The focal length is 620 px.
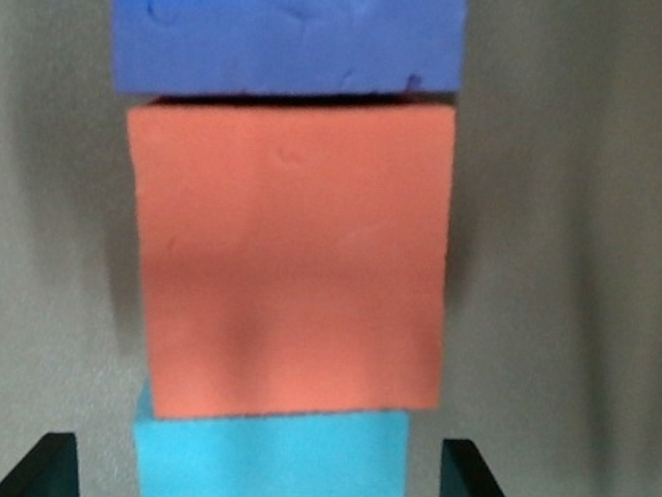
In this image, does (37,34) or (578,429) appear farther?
(578,429)

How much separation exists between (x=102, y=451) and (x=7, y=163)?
0.293 feet

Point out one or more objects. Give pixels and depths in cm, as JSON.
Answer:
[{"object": "orange cube", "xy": [292, 255], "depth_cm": 12.0}]

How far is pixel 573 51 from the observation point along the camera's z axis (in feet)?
0.561

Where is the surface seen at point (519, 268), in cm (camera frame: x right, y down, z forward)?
(5.6, 0.6, 18.6)

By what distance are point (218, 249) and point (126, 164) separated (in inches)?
2.44

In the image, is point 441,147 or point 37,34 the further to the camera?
point 37,34

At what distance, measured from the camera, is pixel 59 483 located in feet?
0.451

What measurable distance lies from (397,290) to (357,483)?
0.044 metres

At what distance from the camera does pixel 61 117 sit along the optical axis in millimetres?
157

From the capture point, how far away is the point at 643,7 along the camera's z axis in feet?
0.559

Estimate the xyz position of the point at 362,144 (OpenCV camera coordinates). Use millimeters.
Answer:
(6, -19, 114)

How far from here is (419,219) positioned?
12.0cm

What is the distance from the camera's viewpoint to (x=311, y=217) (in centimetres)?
11.8

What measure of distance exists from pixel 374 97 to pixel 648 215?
11.4cm

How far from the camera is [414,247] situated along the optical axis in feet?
0.401

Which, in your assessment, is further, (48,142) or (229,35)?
(48,142)

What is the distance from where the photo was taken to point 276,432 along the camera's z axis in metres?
0.127
